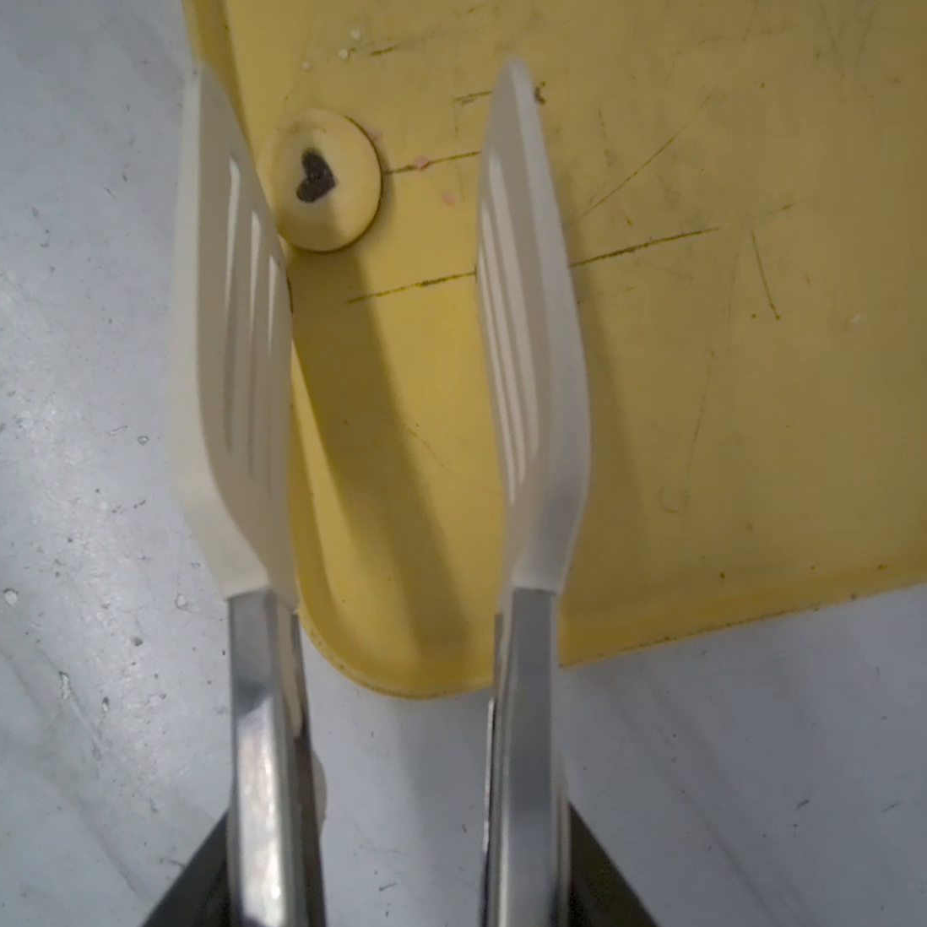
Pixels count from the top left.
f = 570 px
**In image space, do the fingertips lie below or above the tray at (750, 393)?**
Below.

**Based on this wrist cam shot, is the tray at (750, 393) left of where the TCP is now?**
Nope.

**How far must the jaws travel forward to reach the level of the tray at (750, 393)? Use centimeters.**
9.9 centimeters.

